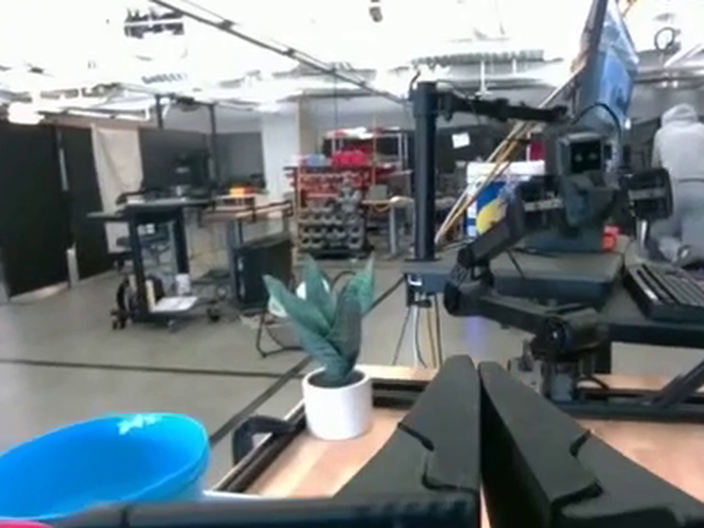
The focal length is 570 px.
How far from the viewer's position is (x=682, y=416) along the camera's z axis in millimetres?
750

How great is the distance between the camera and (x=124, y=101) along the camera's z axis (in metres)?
5.491

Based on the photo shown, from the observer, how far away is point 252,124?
17.787 feet

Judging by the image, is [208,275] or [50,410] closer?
[50,410]

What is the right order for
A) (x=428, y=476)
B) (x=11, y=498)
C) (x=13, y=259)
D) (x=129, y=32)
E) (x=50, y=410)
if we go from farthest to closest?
(x=129, y=32) → (x=13, y=259) → (x=50, y=410) → (x=11, y=498) → (x=428, y=476)

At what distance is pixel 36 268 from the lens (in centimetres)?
449.4

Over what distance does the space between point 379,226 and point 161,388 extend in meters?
2.746

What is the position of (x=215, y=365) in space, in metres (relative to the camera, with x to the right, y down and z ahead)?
(-0.732, 0.557, 3.227)

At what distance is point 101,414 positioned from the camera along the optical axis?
2758mm

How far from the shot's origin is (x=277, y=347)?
343.3 cm

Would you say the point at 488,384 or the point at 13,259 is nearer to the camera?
the point at 488,384

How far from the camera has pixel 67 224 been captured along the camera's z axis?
15.445 ft

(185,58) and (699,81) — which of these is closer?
(699,81)

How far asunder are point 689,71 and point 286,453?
196.21 inches

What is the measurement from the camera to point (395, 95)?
16.810 feet

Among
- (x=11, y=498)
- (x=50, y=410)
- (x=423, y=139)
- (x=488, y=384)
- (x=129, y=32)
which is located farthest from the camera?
(x=129, y=32)

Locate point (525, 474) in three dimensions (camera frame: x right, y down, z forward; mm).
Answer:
(22, 27, 69)

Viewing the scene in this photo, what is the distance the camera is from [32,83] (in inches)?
212.63

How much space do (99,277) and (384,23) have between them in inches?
127.78

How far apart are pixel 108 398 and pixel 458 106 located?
238.1cm

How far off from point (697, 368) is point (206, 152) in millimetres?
4101

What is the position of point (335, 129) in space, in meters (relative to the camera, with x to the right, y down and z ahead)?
(-0.132, -1.223, 5.314)

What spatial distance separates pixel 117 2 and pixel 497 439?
5807 mm
